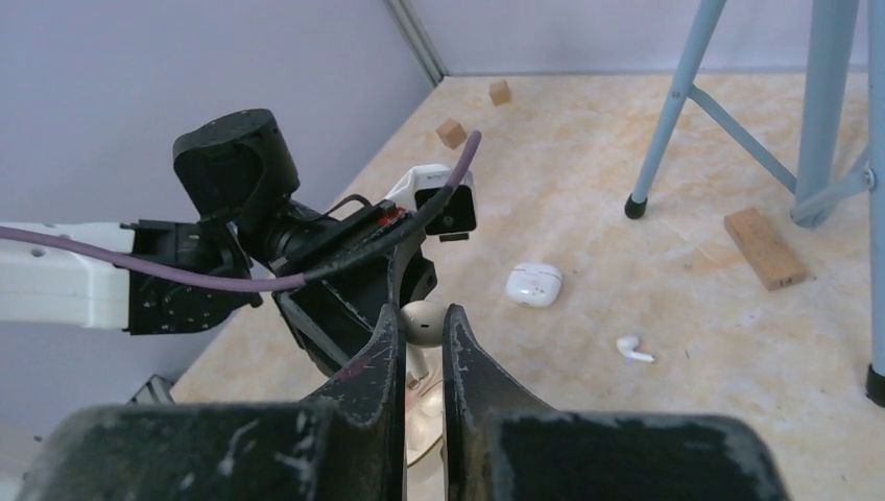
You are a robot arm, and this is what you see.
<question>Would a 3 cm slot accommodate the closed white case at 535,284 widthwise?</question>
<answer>no</answer>
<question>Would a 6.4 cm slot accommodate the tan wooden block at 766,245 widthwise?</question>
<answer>yes</answer>
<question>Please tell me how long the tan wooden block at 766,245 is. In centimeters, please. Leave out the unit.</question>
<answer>8</answer>
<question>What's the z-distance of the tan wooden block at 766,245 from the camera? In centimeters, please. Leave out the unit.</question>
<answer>36</answer>
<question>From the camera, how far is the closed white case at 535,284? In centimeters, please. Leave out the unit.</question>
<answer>44</answer>
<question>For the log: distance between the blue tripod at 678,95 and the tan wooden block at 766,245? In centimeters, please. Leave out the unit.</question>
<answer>15</answer>
